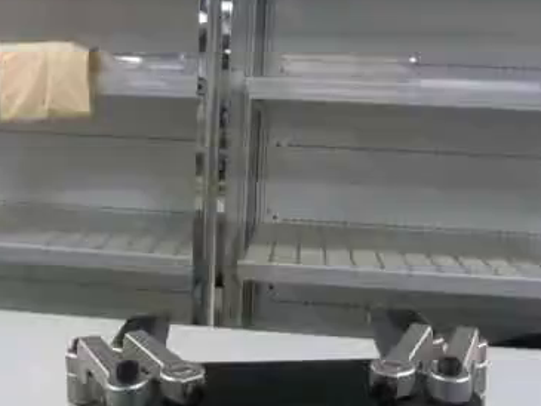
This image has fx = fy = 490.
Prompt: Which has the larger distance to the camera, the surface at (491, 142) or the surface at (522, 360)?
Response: the surface at (491, 142)

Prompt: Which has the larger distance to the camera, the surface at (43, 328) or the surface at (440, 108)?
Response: the surface at (440, 108)

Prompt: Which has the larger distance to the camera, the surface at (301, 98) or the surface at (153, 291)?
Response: the surface at (153, 291)

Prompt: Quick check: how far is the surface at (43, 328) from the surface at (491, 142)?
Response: 115.2 cm

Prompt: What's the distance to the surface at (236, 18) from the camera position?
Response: 85.9 cm

